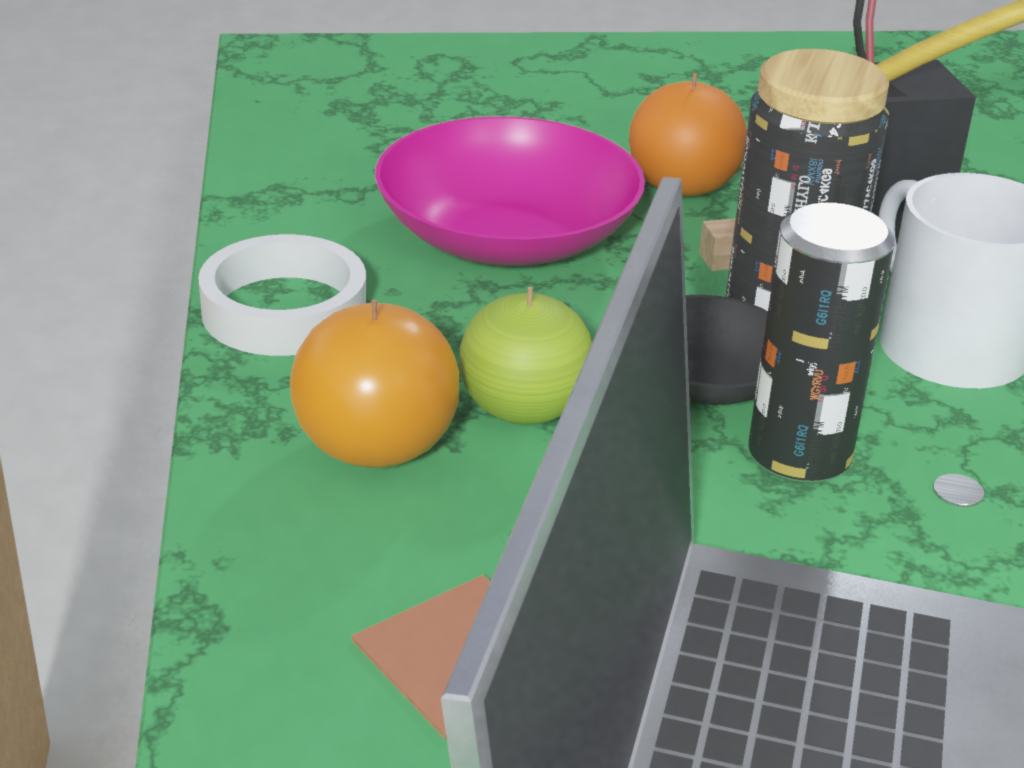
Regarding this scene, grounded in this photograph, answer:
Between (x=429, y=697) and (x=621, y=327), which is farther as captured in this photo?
(x=429, y=697)

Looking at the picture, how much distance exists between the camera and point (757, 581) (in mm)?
726

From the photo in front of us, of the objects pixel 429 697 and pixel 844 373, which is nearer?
pixel 429 697

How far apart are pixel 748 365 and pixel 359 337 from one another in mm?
237

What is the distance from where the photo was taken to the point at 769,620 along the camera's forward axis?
0.70 meters

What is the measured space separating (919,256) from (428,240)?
0.28 m

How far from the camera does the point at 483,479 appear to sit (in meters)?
0.80

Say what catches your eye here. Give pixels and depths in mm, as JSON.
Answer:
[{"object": "mug", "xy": [956, 280], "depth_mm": 854}, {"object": "cube", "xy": [717, 243], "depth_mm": 972}]

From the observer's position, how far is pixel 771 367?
2.567 feet

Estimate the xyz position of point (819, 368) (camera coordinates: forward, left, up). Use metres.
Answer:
(0.766, -0.146, 0.007)

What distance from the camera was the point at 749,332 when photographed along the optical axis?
90.1 centimetres

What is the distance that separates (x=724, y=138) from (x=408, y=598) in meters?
0.43

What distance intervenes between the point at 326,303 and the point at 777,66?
0.901ft

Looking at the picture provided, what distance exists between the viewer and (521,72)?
1220mm

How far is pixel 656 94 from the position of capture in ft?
3.40

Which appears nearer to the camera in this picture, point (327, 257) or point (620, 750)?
point (620, 750)

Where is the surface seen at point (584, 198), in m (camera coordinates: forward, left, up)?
(1.029, -0.046, 0.118)

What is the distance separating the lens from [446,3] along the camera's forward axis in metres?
3.46
